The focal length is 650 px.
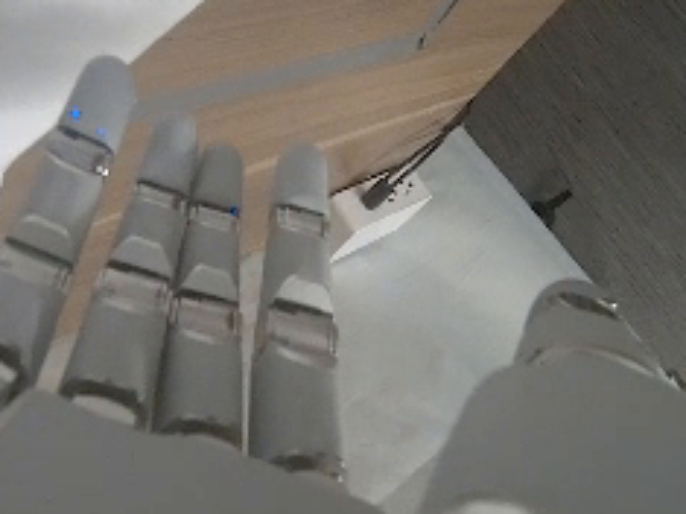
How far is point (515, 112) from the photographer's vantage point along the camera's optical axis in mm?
1891

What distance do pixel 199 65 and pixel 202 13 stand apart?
36 millimetres

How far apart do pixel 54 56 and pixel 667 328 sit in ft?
6.077

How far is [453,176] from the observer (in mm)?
847

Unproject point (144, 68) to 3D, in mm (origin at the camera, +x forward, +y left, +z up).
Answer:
(282, 90, 77)

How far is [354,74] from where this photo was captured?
1.474 feet

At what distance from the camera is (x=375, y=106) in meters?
0.531

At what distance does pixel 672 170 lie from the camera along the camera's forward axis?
172.1 cm

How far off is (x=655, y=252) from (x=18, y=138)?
70.48 inches

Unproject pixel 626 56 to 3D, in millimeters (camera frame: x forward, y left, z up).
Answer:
(1715, -668, 445)

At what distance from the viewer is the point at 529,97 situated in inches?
73.37

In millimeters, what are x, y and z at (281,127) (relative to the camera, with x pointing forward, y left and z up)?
(439, 45, 80)

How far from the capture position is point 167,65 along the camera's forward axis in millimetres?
292

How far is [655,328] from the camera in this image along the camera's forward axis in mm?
1825

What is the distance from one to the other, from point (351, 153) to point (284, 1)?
280 millimetres

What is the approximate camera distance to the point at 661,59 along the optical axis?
1676 millimetres
